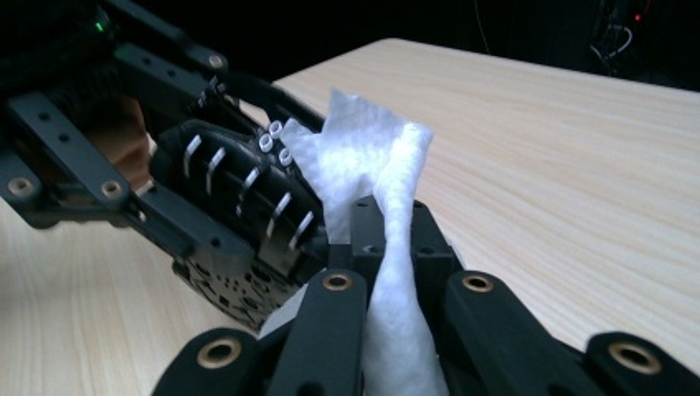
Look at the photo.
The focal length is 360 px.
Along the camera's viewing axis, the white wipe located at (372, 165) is 112 mm out.
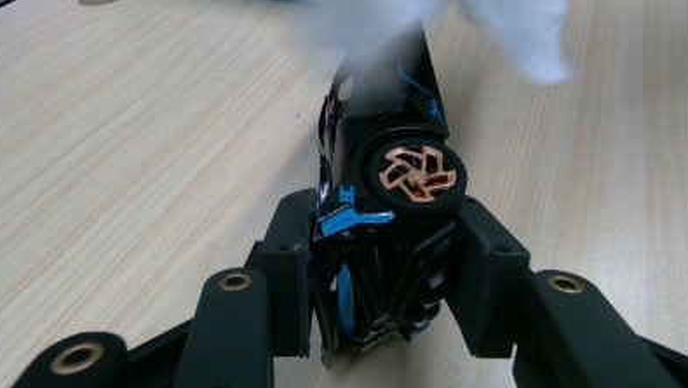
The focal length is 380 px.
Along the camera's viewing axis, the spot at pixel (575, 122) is 179 mm out.
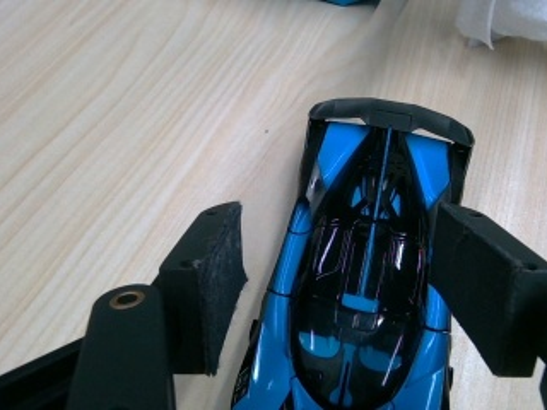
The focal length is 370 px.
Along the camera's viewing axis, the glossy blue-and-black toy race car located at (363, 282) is 120 mm out.
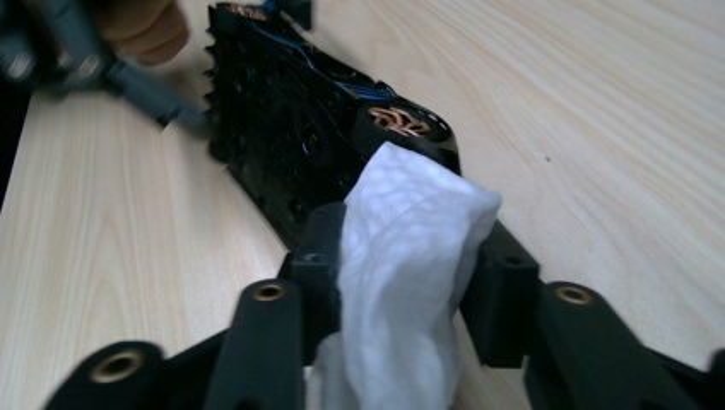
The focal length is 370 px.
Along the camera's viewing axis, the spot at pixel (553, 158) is 148 mm out.
